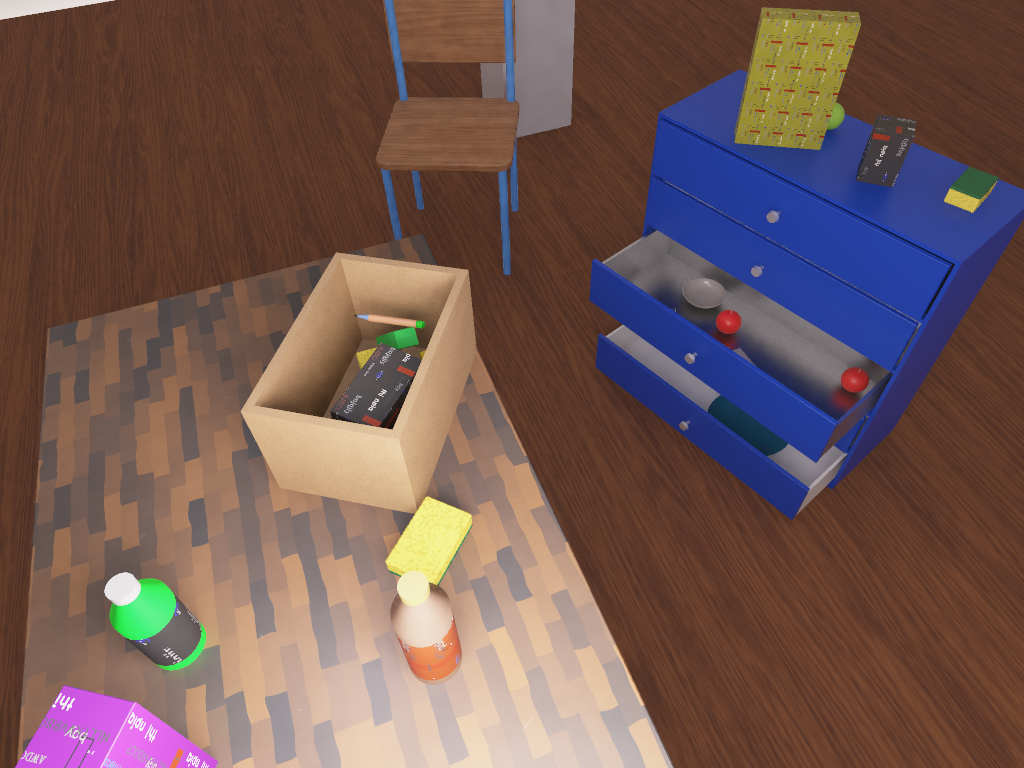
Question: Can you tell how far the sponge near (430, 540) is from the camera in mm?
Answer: 901

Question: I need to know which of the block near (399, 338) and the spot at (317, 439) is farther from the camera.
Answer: block near (399, 338)

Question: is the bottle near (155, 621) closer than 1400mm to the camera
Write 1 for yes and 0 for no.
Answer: 1

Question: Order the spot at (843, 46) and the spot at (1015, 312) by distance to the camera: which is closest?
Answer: spot at (843, 46)

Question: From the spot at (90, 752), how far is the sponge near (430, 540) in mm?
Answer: 409

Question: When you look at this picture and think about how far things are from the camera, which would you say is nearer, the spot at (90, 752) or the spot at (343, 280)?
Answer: spot at (90, 752)

